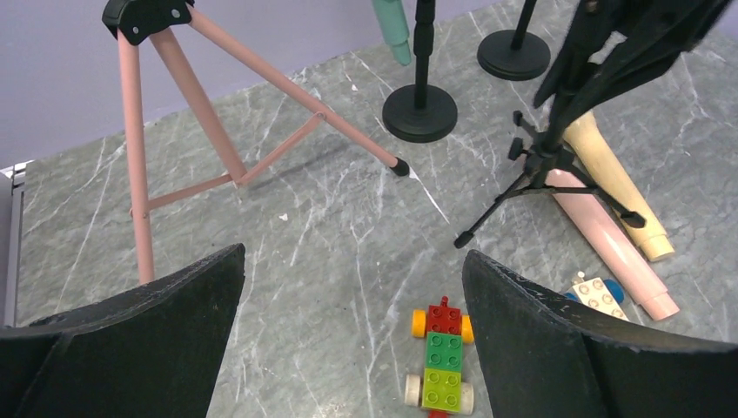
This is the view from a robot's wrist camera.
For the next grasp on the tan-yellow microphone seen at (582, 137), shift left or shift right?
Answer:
Right
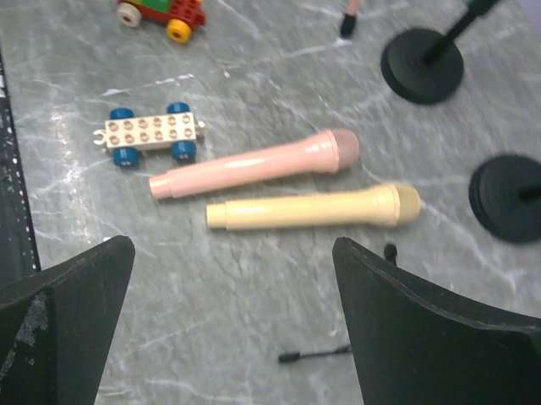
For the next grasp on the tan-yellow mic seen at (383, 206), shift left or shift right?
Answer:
Right
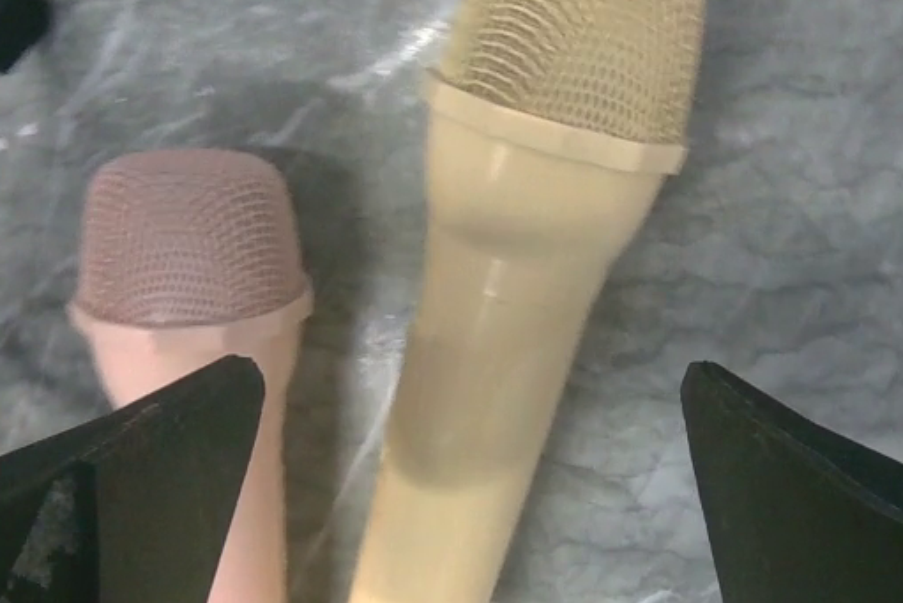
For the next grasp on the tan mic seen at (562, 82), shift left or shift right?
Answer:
Right
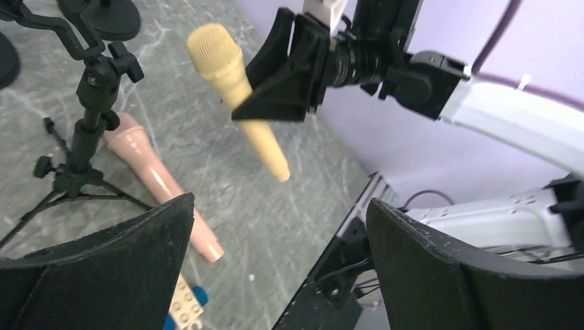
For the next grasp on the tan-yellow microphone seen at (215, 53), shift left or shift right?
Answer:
Left
